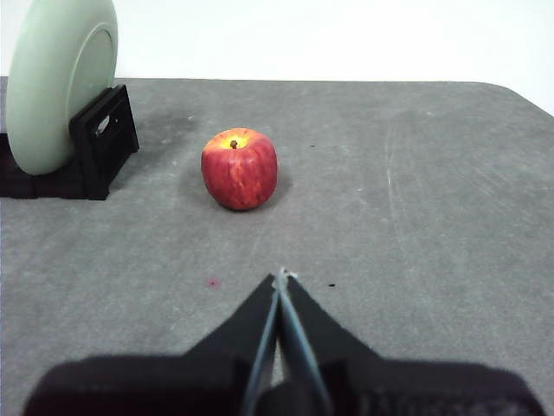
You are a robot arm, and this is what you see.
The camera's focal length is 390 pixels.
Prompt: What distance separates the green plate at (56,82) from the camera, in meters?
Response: Its depth is about 0.310 m.

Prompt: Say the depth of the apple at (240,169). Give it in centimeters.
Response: The depth is 33.4 cm.

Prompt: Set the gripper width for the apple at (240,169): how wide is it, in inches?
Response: About 2.7 in, judging by the image.

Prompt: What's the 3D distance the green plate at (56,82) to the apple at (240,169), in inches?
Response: 6.2 in or so.

